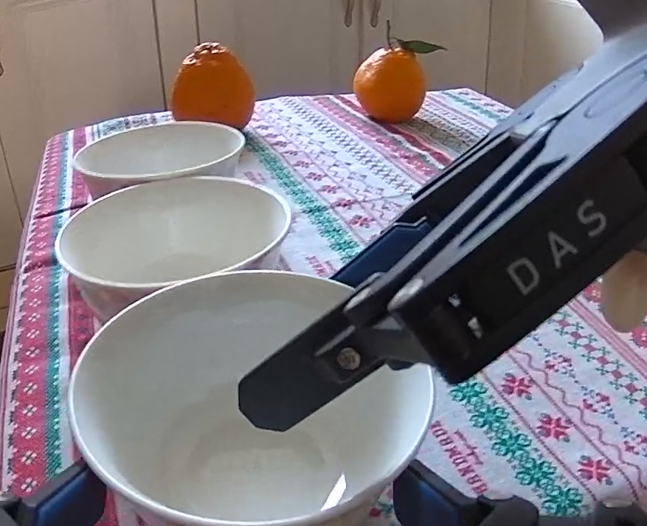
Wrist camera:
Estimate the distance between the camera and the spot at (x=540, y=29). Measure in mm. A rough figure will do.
1165 mm
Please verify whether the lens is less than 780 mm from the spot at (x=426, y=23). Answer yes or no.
no
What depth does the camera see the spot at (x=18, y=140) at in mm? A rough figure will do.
1040 mm
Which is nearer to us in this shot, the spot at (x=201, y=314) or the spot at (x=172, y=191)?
the spot at (x=201, y=314)
